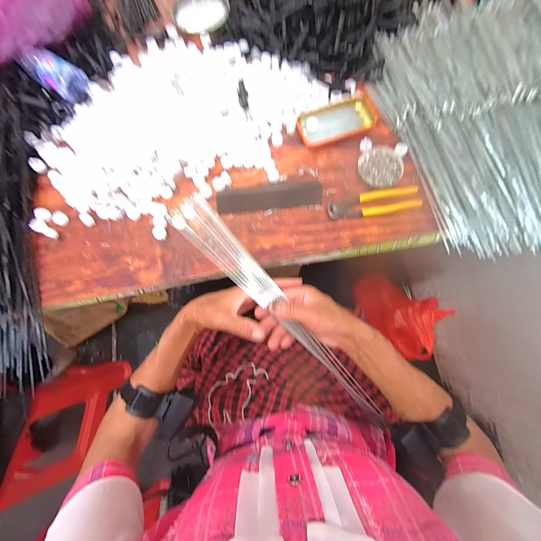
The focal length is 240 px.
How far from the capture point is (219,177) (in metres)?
0.47

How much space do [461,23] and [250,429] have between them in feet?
2.77

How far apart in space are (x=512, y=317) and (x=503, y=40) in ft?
2.15

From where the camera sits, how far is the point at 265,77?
1.696 ft

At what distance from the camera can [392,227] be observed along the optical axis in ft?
1.44

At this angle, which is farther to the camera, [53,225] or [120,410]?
[53,225]

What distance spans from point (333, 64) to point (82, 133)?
1.741 ft

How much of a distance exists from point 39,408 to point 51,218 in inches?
29.88

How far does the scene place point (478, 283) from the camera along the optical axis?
0.79m

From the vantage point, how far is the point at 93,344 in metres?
1.17

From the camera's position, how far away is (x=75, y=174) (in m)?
0.47

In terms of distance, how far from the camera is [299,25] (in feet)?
1.62

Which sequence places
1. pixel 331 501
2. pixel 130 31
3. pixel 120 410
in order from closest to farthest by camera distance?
pixel 331 501 → pixel 120 410 → pixel 130 31

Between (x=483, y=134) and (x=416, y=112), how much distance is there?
12.2 cm

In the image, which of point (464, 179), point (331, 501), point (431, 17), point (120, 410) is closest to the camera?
point (331, 501)

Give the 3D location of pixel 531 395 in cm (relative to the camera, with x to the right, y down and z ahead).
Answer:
(71.3, 34.1, 66.8)

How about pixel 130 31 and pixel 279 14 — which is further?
pixel 130 31

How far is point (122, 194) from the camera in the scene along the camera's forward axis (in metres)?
0.47

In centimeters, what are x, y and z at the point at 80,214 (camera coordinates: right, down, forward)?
(-36.0, -10.6, 46.4)

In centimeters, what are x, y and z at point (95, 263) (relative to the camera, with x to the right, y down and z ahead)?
(-33.0, -1.3, 46.0)

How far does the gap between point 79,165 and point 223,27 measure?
44.0cm

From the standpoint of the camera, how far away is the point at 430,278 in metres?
1.01

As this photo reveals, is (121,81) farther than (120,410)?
Yes
